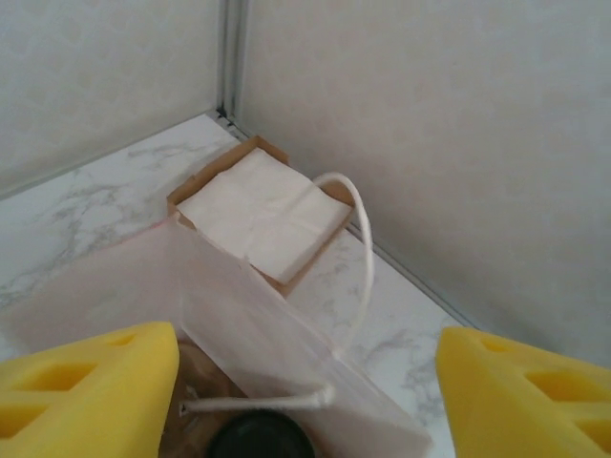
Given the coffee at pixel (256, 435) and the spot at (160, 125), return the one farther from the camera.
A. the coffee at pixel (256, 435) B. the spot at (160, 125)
B. the spot at (160, 125)

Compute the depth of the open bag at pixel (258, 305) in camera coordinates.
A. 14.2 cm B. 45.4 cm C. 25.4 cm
C. 25.4 cm

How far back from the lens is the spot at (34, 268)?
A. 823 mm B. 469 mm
B. 469 mm

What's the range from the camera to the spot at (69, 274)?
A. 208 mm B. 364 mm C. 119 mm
A. 208 mm

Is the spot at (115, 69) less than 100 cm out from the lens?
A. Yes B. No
A. Yes

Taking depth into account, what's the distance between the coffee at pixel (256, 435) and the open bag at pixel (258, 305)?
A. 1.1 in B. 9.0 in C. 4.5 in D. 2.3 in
C. 4.5 in

